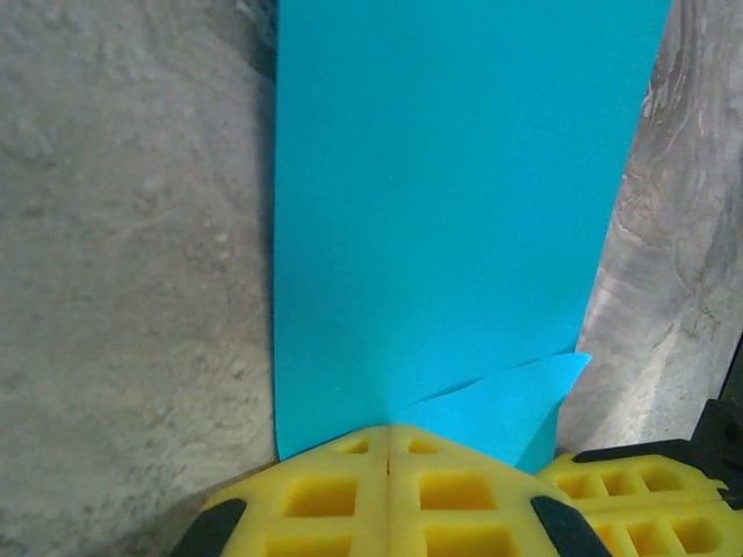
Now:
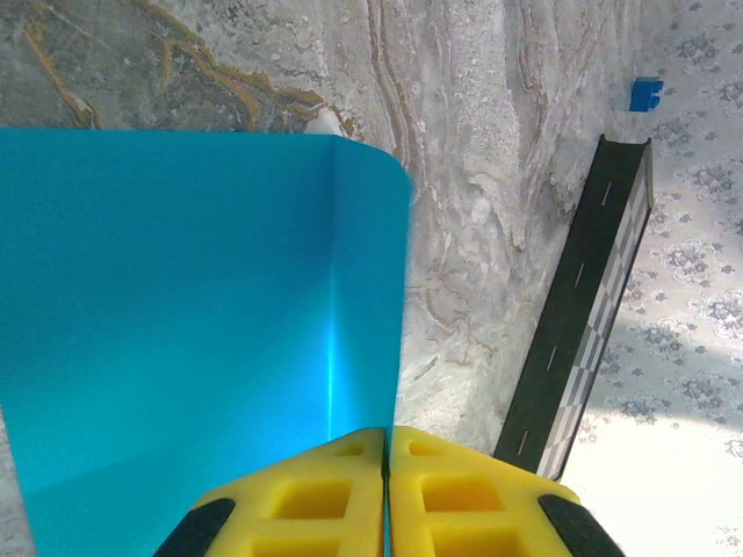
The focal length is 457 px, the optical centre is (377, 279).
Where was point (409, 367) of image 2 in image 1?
[651, 331]
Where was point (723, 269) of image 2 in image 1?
out of view
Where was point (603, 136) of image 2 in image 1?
out of view
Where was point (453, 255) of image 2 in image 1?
[703, 198]
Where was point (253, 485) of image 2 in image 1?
on the gripper
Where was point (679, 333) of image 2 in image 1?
out of view
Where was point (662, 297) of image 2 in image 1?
out of view
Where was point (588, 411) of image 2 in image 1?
out of view
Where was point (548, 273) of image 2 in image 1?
out of view
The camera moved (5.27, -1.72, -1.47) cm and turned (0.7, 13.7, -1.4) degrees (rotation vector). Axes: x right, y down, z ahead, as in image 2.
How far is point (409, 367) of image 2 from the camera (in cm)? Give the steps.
In image 1: (651, 331)
Lens distortion: small
With the camera's turn undone = (651, 331) rotated by (-0.7, -13.7, 1.4) degrees = (518, 336)
Shift in x = 518 - 409 = 109 px
Pixels from centre = 518 - 377 = 141 px
Depth = (focal length * move right - pixels from centre * move ahead) / shift = (457 * 5.27 - 141 * (-1.47)) / 109 = (2408.39 - (-207.27)) / 109 = 2615.66 / 109 = 24.0 cm
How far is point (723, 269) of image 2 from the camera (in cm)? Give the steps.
In image 1: out of view, so can't triangulate
Depth: about 60.5 cm
